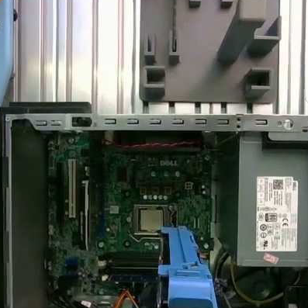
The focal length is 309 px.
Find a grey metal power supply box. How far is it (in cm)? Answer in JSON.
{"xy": [273, 204], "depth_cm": 31.5}
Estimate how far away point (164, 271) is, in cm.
15.3
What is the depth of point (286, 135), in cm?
30.1
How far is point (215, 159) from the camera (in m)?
0.46
